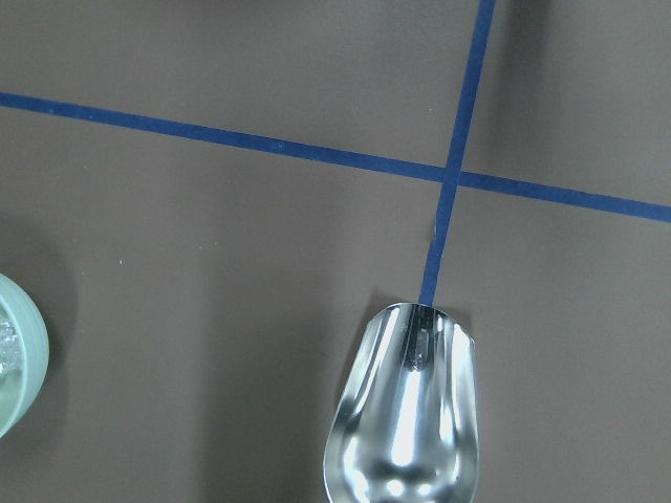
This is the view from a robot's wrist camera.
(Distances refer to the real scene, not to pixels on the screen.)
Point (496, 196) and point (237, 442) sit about 252 millimetres from each other.
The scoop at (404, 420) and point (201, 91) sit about 261 millimetres from each other.
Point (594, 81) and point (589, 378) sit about 197 millimetres from each other.
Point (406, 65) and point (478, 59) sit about 47 millimetres from each other.
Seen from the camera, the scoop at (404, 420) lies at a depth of 315 millimetres.
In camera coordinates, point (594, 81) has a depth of 314 millimetres.
